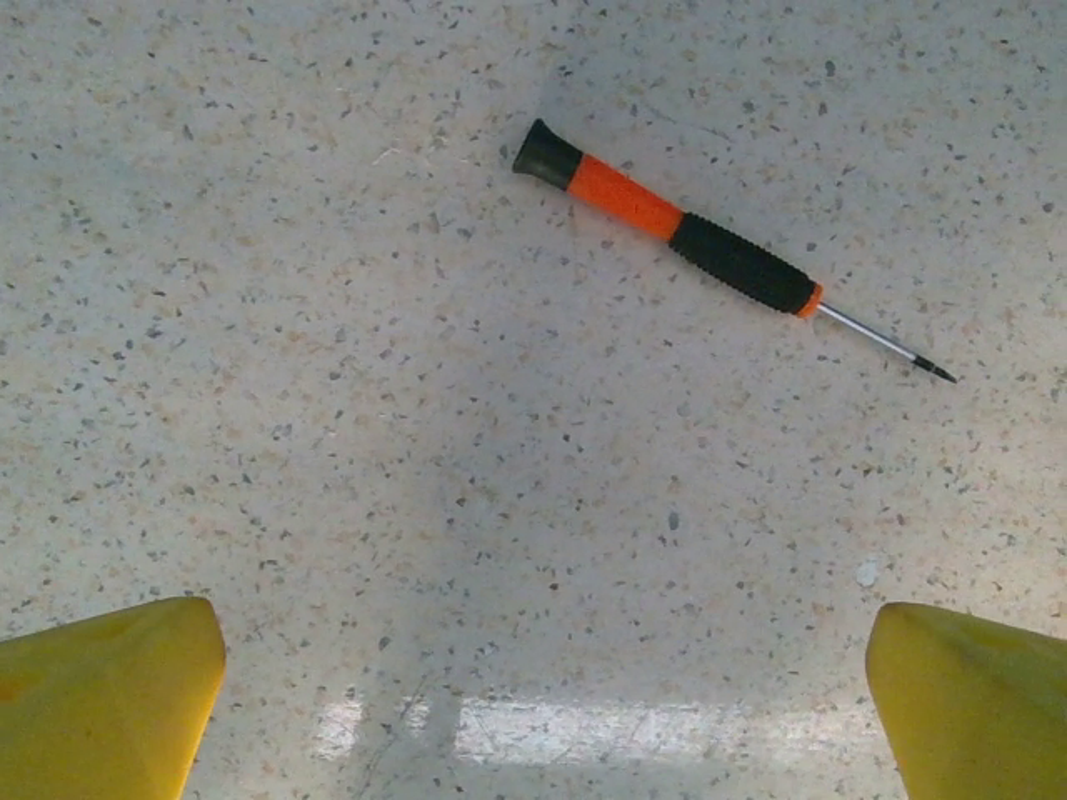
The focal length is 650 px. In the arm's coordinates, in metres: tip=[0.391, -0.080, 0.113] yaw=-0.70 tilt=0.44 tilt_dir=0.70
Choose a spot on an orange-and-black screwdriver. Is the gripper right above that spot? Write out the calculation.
Orange-and-black screwdriver: pixel (676, 239)
Where the gripper would land: (518, 500)
Error right in the picture ~ 0.044 m
Error up in the picture ~ 0.075 m
Picture right, in the arm's axes = (cos(yaw), sin(yaw)) = (cos(-0.70), sin(-0.70)) = (0.765, -0.644)
Picture up, in the arm's axes = (-sin(yaw), cos(yaw)) = (0.644, 0.765)
Move = error right * picture right + error up * picture up = 0.044 * (0.765, -0.644) + 0.075 * (0.644, 0.765) = (0.082, 0.029) m
Goal = tip + move = (0.391, -0.080) + (0.082, 0.029) = (0.473, -0.051) m
Distance to move = sqrt(0.082**2 + 0.029**2) = 0.087 m
Lined up (within 0.02 m)? 0.087 >= 0.02, so no
